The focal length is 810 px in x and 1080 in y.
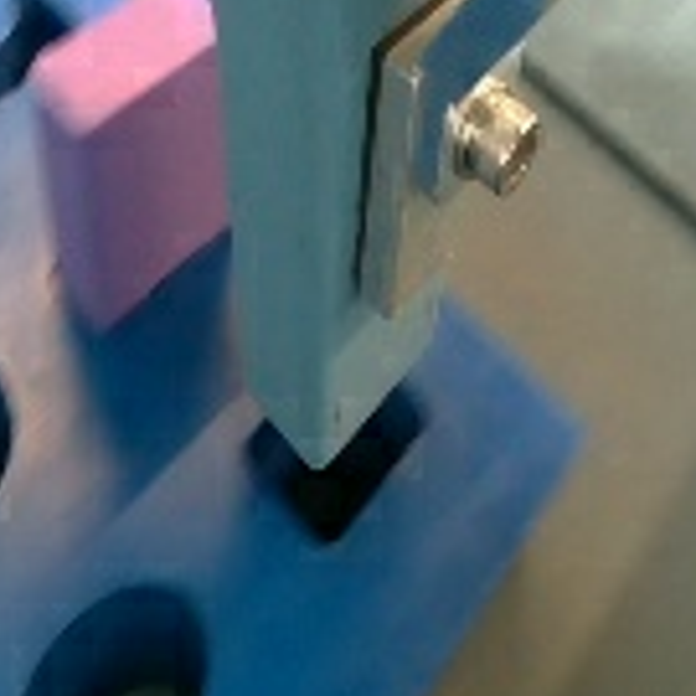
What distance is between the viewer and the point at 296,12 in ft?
0.35

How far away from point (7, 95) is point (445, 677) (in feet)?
0.63

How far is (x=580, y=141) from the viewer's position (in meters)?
0.35

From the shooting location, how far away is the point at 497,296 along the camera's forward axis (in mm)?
299

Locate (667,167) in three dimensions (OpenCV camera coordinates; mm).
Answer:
(129, -55, 339)

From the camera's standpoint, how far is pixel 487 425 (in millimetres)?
210

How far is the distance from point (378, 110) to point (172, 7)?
86 mm

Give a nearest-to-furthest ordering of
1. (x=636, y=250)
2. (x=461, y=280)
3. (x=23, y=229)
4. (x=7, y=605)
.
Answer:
(x=7, y=605) → (x=23, y=229) → (x=461, y=280) → (x=636, y=250)

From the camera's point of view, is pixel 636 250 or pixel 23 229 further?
pixel 636 250

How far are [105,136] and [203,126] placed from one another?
0.03m

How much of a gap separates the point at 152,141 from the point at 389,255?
7.2 centimetres

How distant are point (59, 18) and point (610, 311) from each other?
0.688 feet

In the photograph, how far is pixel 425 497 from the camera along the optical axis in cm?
19.6

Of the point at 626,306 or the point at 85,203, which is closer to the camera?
the point at 85,203

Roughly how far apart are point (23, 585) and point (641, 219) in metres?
0.26

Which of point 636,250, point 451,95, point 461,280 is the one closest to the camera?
point 451,95

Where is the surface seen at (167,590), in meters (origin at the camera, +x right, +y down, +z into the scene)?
(-0.040, 0.040, 0.175)

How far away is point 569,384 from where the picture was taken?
0.939ft

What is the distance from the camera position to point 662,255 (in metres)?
0.33

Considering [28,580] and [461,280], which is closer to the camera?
[28,580]

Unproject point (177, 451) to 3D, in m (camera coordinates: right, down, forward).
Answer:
(-0.041, 0.018, 0.189)

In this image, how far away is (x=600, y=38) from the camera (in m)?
0.35

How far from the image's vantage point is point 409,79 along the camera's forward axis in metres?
0.11
